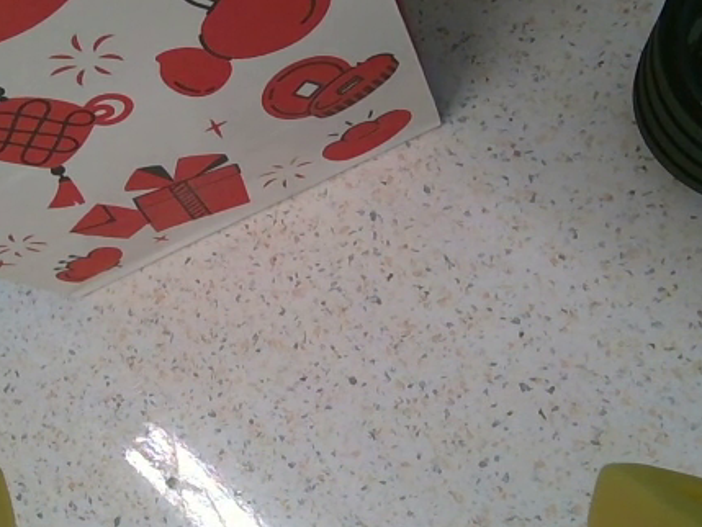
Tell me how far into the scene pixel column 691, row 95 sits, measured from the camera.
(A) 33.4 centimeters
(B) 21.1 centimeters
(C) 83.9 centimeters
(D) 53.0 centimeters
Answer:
(B)
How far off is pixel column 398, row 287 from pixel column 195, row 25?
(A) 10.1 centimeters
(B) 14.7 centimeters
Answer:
(B)
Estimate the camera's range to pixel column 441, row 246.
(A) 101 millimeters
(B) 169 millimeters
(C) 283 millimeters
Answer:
(C)
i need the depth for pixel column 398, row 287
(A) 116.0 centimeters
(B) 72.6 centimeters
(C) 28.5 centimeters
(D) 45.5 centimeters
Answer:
(C)
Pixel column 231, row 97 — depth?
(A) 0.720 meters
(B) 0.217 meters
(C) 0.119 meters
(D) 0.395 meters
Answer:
(B)
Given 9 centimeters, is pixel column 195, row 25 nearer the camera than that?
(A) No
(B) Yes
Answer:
(A)
